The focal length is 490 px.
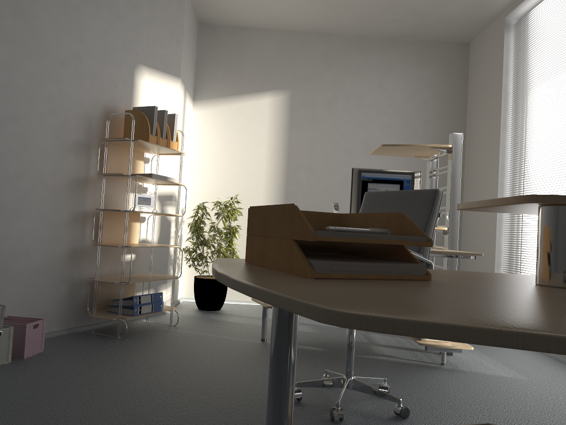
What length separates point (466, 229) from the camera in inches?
206

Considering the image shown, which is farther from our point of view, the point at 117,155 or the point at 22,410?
the point at 117,155

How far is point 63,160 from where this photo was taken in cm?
335

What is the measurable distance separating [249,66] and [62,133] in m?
2.52

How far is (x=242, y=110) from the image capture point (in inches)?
209

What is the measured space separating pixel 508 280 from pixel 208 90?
4.78 meters

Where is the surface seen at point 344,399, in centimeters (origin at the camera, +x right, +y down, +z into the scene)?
(30, 91, 238)

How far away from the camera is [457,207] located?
3.77ft

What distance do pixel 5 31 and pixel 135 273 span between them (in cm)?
198

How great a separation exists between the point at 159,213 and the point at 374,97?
2.88 metres

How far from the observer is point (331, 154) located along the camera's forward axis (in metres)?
5.33

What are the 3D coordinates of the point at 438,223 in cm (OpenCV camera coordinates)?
(169, 12, 534)

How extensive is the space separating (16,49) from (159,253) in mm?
1966

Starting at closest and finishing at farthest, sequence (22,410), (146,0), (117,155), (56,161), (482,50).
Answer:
(22,410), (56,161), (117,155), (146,0), (482,50)

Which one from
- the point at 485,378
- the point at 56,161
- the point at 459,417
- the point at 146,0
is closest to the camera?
the point at 459,417

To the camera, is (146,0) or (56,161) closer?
(56,161)

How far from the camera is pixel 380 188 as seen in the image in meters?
3.70

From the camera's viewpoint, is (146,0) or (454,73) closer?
(146,0)

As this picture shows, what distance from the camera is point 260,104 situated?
5.32 meters

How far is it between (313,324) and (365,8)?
3.03 m

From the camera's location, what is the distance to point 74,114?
342cm

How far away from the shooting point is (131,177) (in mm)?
3526

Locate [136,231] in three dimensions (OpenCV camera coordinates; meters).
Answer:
(-1.18, 0.15, 3.93)
